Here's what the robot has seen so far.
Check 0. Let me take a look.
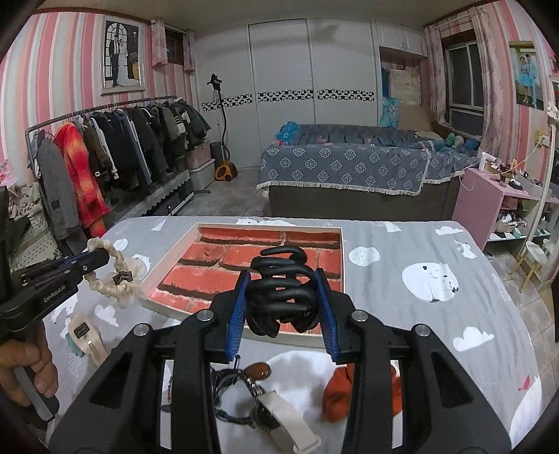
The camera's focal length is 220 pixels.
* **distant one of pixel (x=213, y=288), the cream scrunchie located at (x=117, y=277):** pixel (x=213, y=288)
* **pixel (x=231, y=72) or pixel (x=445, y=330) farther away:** pixel (x=231, y=72)
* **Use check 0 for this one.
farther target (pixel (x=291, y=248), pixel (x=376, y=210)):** pixel (x=376, y=210)
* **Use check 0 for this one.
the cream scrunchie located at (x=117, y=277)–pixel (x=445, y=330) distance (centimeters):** 42.6
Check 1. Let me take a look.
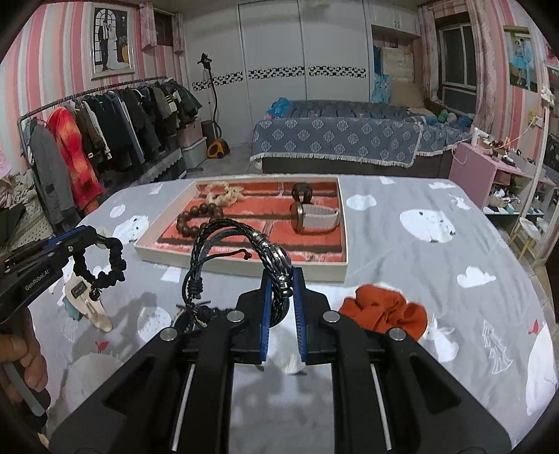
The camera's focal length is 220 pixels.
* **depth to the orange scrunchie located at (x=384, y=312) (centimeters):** 16.9
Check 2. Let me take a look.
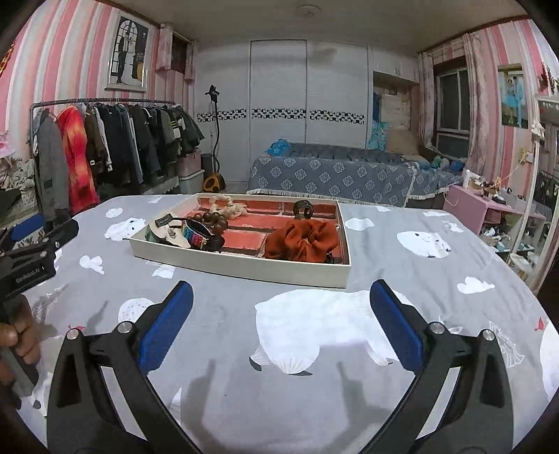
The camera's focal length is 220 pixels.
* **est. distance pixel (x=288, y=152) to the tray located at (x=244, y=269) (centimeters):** 279.8
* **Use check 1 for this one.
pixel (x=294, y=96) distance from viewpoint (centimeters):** 302.4
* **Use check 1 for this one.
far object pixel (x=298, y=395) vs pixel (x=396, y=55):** pixel (x=396, y=55)
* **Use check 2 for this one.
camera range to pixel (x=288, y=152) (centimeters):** 286.1
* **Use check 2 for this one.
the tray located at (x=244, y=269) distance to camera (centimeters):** 26.3
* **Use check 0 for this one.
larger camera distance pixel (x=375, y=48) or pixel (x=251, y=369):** pixel (x=375, y=48)
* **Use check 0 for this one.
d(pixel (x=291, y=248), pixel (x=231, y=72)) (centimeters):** 379.2
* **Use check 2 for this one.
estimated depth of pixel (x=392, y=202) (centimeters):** 156.8
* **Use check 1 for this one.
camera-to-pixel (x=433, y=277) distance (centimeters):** 23.2
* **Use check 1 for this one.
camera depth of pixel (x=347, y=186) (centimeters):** 46.1
